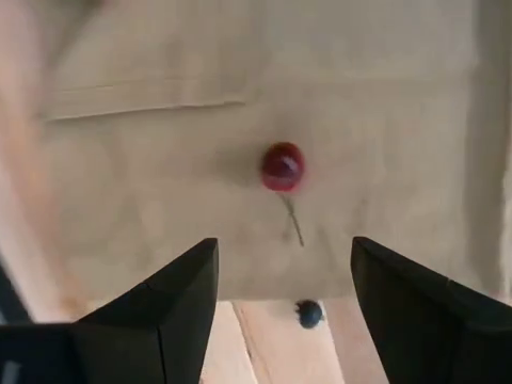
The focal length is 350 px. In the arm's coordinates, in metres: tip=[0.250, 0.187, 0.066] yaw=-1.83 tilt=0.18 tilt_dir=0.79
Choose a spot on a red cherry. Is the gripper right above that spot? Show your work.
Red cherry: pixel (284, 158)
Going straight down, the gripper lands at: (298, 192)
Error right in the image ≈ -0.007 m
Error up in the image ≈ 0.020 m
Image right, in the arm's axes = (cos(yaw), sin(yaw)) = (cos(-1.83), sin(-1.83)) = (-0.256, -0.967)
Image up, in the arm's axes = (-sin(yaw), cos(yaw)) = (0.967, -0.256)
Move = error right * image right + error up * image up = -0.007 * (-0.256, -0.967) + 0.020 * (0.967, -0.256) = (0.021, 0.002) m
New position = tip + move = (0.250, 0.187) + (0.021, 0.002) = (0.271, 0.189) m
Distance to move = sqrt(0.021^2 + 0.002^2) = 0.021 m
Lined up (within 0.02 m)? 0.021 >= 0.02, so no
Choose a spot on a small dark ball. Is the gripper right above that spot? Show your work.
Small dark ball: pixel (309, 310)
Going straight down, the gripper lands at: (298, 192)
Error right in the image ≈ 0.009 m
Error up in the image ≈ -0.069 m
Image right, in the arm's axes = (cos(yaw), sin(yaw)) = (cos(-1.83), sin(-1.83)) = (-0.256, -0.967)
Image up, in the arm's axes = (-sin(yaw), cos(yaw)) = (0.967, -0.256)
Move = error right * image right + error up * image up = 0.009 * (-0.256, -0.967) + (-0.069) * (0.967, -0.256) = (-0.069, 0.009) m
New position = tip + move = (0.250, 0.187) + (-0.069, 0.009) = (0.181, 0.196) m
Distance to move = sqrt((-0.069)^2 + 0.009^2) = 0.070 m
Lined up (within 0.02 m)? 0.070 >= 0.02, so no
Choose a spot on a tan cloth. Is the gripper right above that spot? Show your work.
Tan cloth: pixel (371, 76)
Going straight down, the gripper lands at: (298, 192)
Error right in the image ≈ 0.030 m
Error up in the image ≈ 0.057 m
Image right, in the arm's axes = (cos(yaw), sin(yaw)) = (cos(-1.83), sin(-1.83)) = (-0.256, -0.967)
Image up, in the arm's axes = (-sin(yaw), cos(yaw)) = (0.967, -0.256)
Move = error right * image right + error up * image up = 0.030 * (-0.256, -0.967) + 0.057 * (0.967, -0.256) = (0.047, -0.044) m
New position = tip + move = (0.250, 0.187) + (0.047, -0.044) = (0.297, 0.143) m
Distance to move = sqrt(0.047^2 + (-0.044)^2) = 0.064 m
Lined up (within 0.02 m)? 0.064 >= 0.02, so no
